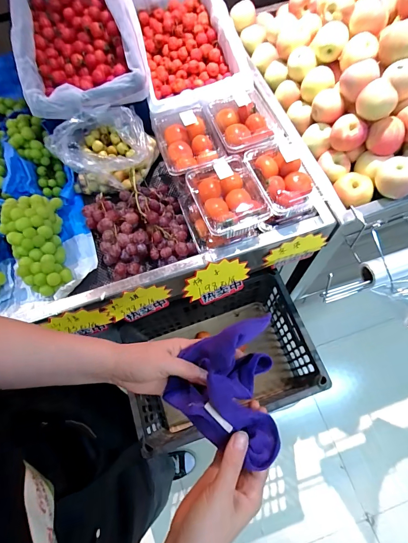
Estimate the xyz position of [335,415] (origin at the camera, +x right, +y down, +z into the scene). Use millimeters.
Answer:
(538, 592, 1270)

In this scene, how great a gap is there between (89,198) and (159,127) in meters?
0.258

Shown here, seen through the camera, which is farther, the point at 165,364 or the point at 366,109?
the point at 366,109

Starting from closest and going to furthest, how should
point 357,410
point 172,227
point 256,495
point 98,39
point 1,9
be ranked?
point 256,495, point 172,227, point 98,39, point 357,410, point 1,9

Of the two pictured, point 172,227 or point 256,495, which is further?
point 172,227

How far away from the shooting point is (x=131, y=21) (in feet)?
2.483

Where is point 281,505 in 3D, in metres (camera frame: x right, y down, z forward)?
(0.289, 0.868, 1.150)

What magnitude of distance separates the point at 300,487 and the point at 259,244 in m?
1.041

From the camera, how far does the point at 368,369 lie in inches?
53.16

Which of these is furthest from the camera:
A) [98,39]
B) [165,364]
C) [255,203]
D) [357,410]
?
[357,410]

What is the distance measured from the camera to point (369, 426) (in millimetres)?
1251

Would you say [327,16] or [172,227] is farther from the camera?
[327,16]

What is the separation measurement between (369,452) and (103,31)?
1.659 metres

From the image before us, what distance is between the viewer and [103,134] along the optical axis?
80.1 cm

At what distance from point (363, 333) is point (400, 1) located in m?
1.165

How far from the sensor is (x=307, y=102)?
81.5 cm

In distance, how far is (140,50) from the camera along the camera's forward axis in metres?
0.773

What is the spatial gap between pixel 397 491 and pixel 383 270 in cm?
103.6

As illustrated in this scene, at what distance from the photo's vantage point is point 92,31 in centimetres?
81.8

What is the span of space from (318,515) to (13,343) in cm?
128.6

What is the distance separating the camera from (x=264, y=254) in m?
0.696

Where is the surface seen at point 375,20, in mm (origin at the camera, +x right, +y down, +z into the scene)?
(408, -599, 738)

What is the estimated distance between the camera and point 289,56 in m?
0.827
